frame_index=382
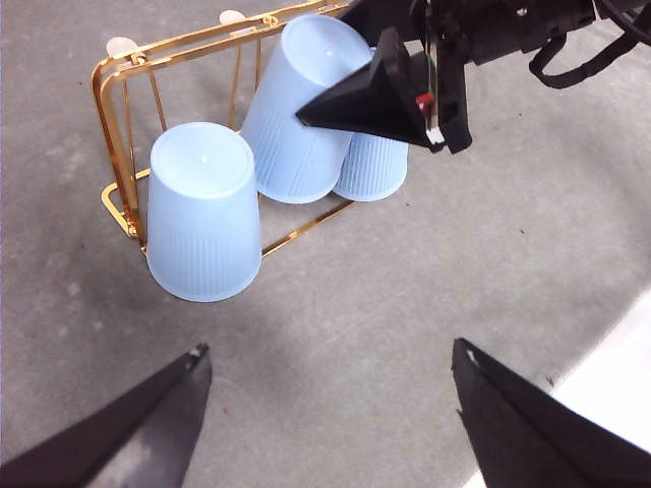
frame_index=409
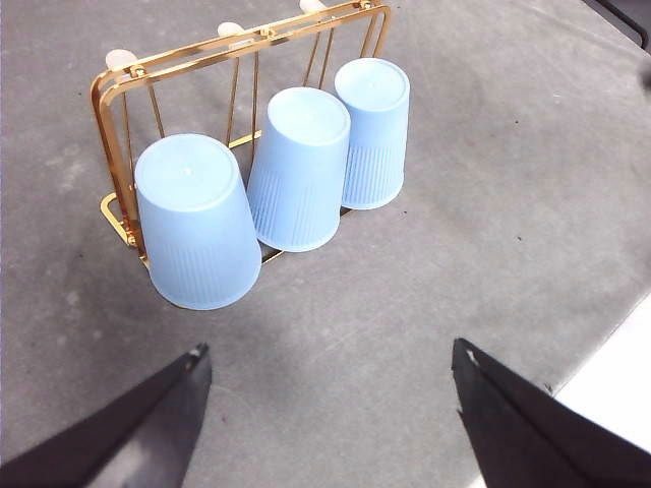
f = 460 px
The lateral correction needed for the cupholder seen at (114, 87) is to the left.
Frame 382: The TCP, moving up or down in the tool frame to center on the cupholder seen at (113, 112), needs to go 2 inches up.
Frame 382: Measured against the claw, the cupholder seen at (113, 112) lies left.
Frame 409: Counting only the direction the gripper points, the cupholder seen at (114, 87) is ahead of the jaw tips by 6 inches.
